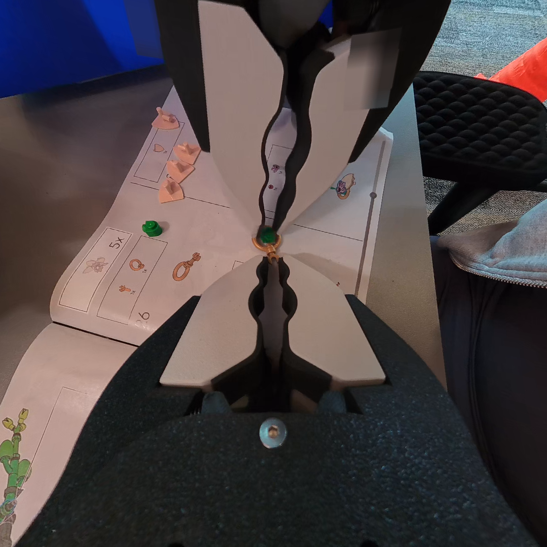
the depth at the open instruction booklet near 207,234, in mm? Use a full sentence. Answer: The depth of the open instruction booklet near 207,234 is 151 mm.
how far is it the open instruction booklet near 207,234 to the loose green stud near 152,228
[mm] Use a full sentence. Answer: A string stretched from the open instruction booklet near 207,234 to the loose green stud near 152,228 would measure 33 mm.
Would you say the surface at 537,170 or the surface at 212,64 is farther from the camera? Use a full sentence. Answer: Depth comparison of the surface at 537,170 and the surface at 212,64: the farther is the surface at 537,170.
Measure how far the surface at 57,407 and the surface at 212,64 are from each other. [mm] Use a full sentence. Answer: A string stretched from the surface at 57,407 to the surface at 212,64 would measure 174 mm.
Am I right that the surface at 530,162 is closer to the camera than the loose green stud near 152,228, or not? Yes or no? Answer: No.
